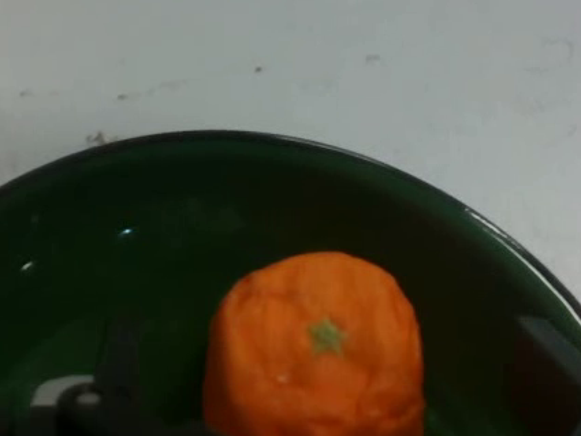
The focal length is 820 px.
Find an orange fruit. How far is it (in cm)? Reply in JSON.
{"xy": [317, 358], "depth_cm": 19.0}
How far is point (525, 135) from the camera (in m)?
0.269
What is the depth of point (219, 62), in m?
0.290
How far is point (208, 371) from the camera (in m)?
0.212
